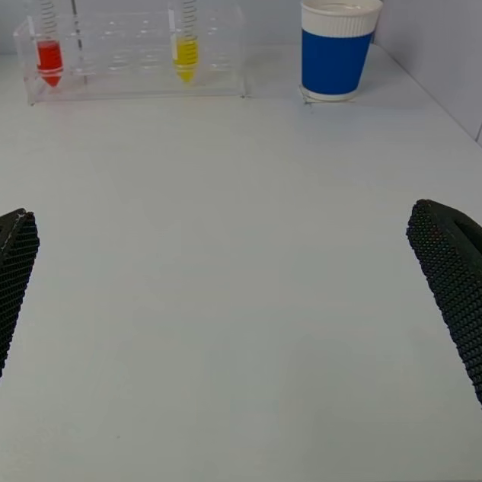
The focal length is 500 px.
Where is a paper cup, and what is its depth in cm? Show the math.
Position in the image: (324, 46)
Endpoints: (301, 47), (368, 47)
Size in pixels = 368 − 301 = 67 px
Actual size ≈ 6.3 cm
Distance from the camera = focal length × actual size / size in pixels = 500 × 6.3 / 67 = 47.0 cm
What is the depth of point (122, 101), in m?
0.537
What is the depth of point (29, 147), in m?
0.461
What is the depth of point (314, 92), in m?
0.517
